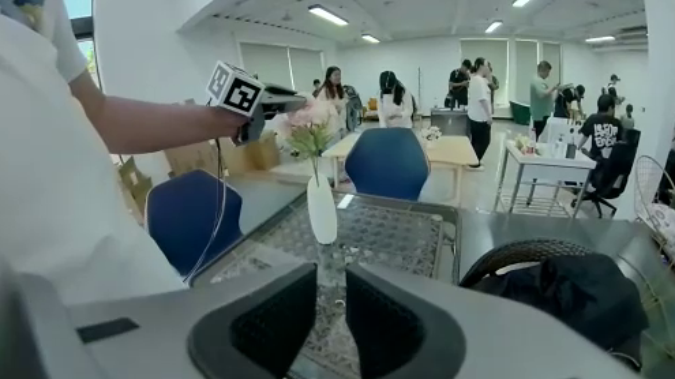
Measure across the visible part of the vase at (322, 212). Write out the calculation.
Physical size: about 22.2 cm
Edges: (315, 169), (328, 245)
Apparent size = sqrt((328 - 315)^2 + (245 - 169)^2) = 77 px
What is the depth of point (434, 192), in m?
2.39
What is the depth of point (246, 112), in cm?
35.2
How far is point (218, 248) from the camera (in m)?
0.90
